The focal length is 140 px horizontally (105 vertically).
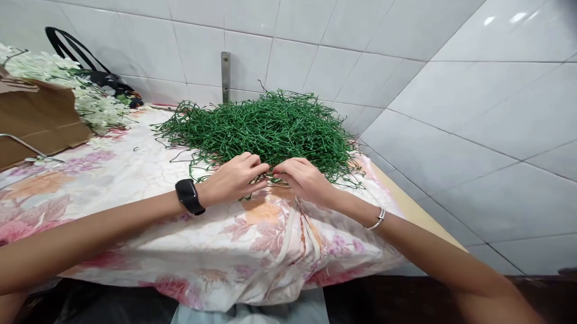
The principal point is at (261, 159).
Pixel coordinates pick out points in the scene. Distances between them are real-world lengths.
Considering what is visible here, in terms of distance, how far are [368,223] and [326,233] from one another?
6.4cm

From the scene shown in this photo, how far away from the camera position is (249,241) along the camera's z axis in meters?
0.201

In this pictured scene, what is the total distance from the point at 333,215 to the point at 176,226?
0.843ft

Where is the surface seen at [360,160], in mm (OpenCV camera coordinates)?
(285, 2, 411)

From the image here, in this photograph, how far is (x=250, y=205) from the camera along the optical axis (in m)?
0.253

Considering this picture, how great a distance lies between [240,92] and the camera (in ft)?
1.874

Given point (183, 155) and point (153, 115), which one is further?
point (153, 115)

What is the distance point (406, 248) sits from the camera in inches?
7.47

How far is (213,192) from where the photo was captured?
0.189 meters

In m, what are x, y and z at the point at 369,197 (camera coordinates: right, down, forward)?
(0.231, 0.107, 0.306)

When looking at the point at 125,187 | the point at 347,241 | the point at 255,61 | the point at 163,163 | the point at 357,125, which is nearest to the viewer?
the point at 347,241

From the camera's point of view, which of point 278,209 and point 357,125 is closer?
point 278,209

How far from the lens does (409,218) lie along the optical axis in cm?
27.3

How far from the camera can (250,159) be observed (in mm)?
226

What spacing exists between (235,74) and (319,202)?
2.026 feet

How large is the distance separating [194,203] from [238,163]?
90 mm

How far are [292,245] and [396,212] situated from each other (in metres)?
0.232

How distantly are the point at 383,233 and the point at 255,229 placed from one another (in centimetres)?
17.8

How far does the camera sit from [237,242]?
19.9 centimetres

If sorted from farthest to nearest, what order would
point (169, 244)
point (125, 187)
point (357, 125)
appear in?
1. point (357, 125)
2. point (125, 187)
3. point (169, 244)

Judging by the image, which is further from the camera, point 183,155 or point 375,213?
point 183,155

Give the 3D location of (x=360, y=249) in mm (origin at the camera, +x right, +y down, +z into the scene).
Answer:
(148, 181, 215)

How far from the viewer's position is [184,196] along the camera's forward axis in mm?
180
